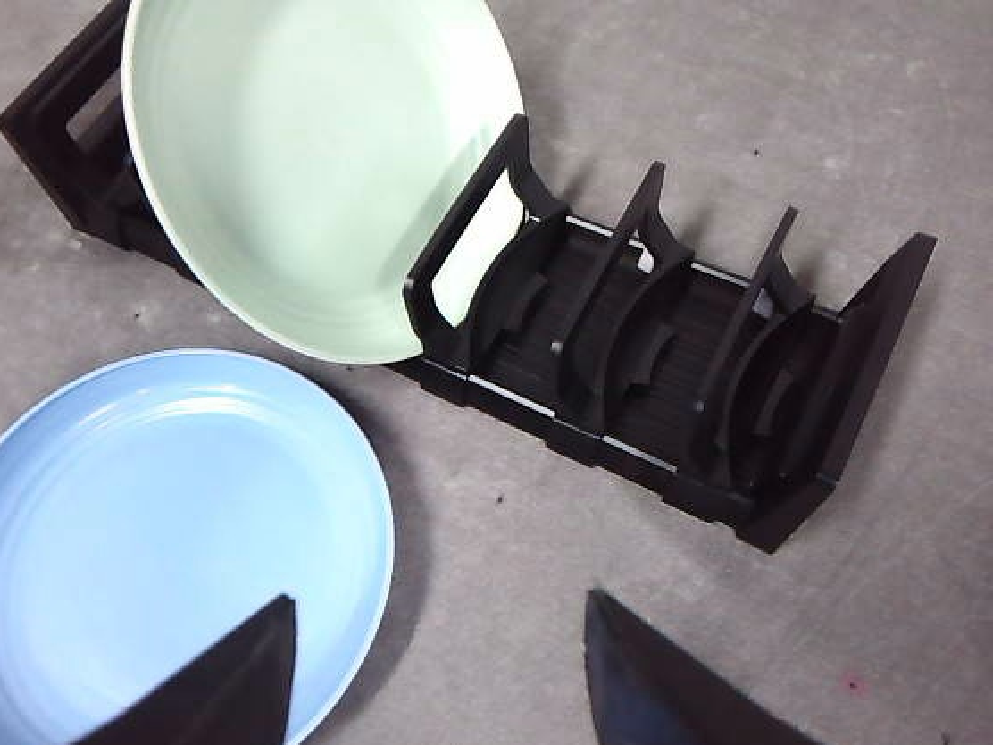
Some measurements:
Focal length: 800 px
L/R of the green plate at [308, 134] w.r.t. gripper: Left.
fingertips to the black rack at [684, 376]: 28.4cm.
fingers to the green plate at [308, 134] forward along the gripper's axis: 27.7cm.
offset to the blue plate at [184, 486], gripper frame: 11.7cm to the left, 9.0cm down, 23.5cm forward.
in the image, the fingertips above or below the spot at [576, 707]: Above.
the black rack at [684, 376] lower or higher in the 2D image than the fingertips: Higher.
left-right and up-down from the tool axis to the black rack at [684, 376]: 11.6cm to the right, 4.2cm down.
